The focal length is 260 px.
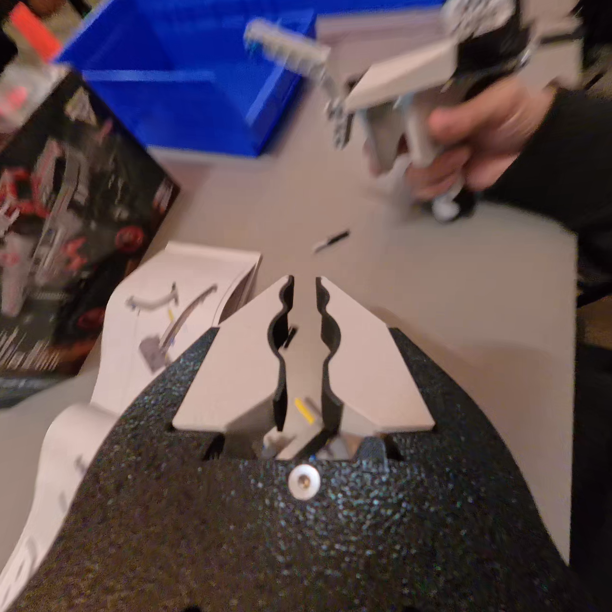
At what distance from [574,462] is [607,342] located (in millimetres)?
987

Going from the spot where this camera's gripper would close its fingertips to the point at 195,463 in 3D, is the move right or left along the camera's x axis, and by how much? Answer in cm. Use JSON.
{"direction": "left", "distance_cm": 2.4}

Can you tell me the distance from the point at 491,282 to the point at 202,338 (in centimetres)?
23.6

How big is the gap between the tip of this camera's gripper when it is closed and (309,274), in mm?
110

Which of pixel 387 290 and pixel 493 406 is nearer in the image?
pixel 493 406

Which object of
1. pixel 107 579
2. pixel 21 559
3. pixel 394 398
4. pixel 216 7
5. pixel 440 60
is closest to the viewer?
pixel 107 579

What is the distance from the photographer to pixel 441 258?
237 millimetres

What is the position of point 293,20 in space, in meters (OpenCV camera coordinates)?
(-0.016, -0.375, 0.337)

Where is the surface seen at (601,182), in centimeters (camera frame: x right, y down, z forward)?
(22.0, -9.2, 19.2)

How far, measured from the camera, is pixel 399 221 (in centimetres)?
26.0

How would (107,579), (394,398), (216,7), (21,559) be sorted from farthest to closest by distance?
(216,7) → (21,559) → (394,398) → (107,579)

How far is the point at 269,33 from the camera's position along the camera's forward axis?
133mm

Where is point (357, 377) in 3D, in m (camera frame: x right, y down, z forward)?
(0.015, 0.021, 0.077)

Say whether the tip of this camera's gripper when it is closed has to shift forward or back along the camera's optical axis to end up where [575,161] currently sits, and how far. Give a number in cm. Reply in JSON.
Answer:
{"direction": "forward", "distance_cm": 3.9}

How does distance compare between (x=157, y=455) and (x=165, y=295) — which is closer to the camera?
(x=157, y=455)

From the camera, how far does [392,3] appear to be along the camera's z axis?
38.7 centimetres

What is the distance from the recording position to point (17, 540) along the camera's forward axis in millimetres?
232

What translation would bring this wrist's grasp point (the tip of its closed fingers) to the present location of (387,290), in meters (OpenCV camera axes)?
(0.075, 0.000, 0.085)

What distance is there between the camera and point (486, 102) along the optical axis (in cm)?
15.8

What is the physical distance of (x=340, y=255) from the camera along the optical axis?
26.1cm

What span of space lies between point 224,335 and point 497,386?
207 mm

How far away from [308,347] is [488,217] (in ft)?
0.682

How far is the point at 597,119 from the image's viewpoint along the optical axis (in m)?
0.179

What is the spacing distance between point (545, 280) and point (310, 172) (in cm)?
25.5

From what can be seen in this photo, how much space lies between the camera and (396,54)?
1.155 ft

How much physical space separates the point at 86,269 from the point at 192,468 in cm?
29.7

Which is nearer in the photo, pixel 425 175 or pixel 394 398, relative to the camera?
pixel 394 398
